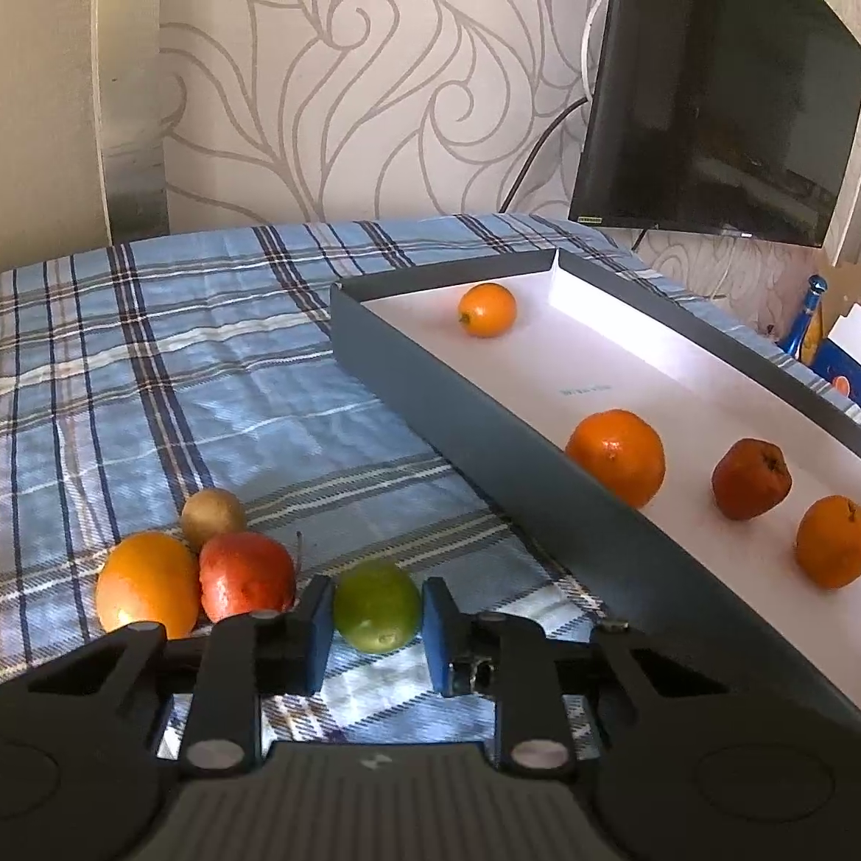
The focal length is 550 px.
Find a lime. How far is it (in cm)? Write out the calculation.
Position in the image: (377, 606)
Edges: (377, 558), (377, 655)
Span in pixels = 655 - 558 = 97 px
True span ≈ 2.7 cm
Depth = focal length · true span / span in pixels = 550 · 2.7 / 97 = 15.3 cm
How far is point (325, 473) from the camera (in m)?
0.215
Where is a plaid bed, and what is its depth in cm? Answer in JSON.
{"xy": [101, 384], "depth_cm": 25.3}
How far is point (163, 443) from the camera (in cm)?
22.1
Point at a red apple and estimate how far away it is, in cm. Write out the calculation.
Position in the image: (246, 577)
Edges: (198, 580), (294, 565)
Span in pixels = √((294 - 198)² + (580 - 565)²) = 97 px
True span ≈ 2.8 cm
Depth = focal length · true span / span in pixels = 550 · 2.8 / 97 = 15.9 cm
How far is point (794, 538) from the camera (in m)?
0.195
